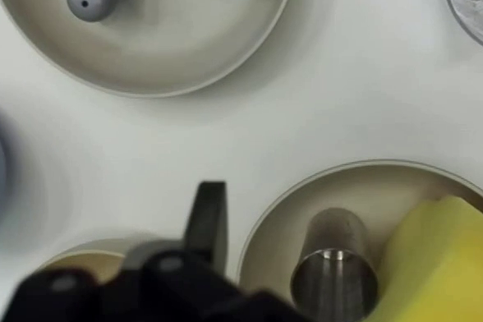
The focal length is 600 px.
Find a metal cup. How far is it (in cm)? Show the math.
Location: (332, 279)
Edge pixels: (291, 278), (369, 259)
Size in pixels = √((369 - 291)² + (278 - 259)²) = 80 px
Real size ≈ 5.5 cm
Depth = focal length × real size / size in pixels = 600 × 5.5 / 80 = 41.2 cm
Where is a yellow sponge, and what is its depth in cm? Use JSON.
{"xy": [463, 278], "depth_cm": 35.2}
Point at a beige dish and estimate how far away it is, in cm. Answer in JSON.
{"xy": [190, 23], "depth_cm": 45.0}
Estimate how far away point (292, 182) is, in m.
0.487
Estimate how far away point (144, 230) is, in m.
0.515
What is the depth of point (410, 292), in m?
0.367
